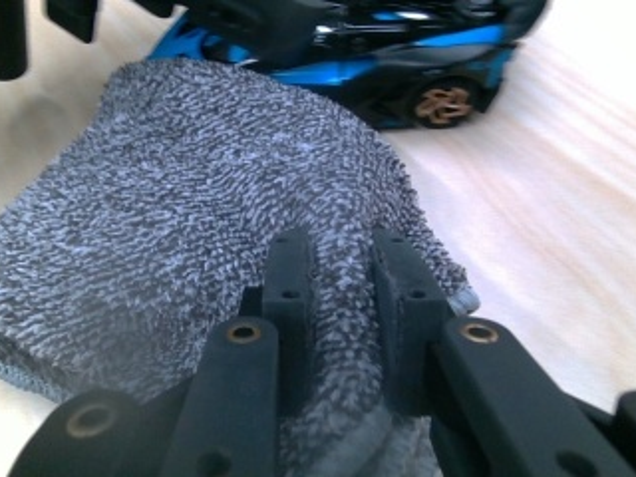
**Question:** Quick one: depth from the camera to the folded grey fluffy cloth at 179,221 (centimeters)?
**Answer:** Close to 9.2 centimeters.

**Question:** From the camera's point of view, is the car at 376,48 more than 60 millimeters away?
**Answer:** Yes.

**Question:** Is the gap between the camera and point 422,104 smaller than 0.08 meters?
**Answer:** No.

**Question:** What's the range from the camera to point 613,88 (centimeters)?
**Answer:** Approximately 15.4 centimeters.

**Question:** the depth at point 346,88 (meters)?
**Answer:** Around 0.145 meters.

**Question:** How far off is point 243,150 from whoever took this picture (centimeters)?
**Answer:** I'd say 9.9 centimeters.

